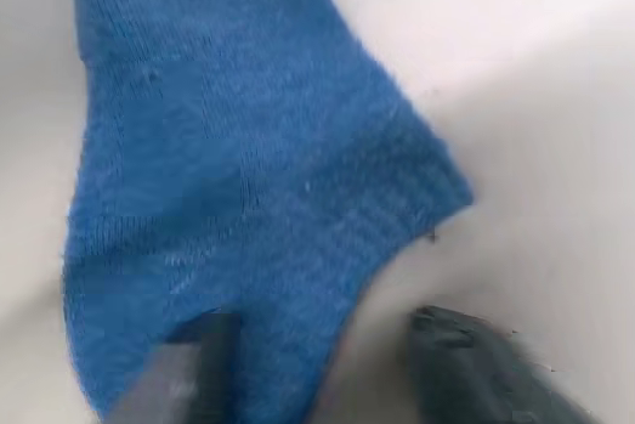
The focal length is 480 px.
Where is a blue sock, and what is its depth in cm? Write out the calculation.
Location: (259, 168)
Edge pixels: (70, 215), (430, 228)
Size in pixels = √((430 - 70)² + (228 - 215)²) = 360 px
Real size ≈ 8.1 cm
Depth = focal length × real size / size in pixels = 480 × 8.1 / 360 = 10.8 cm
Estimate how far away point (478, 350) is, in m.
0.074
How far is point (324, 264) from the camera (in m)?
0.095
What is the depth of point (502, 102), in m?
0.107
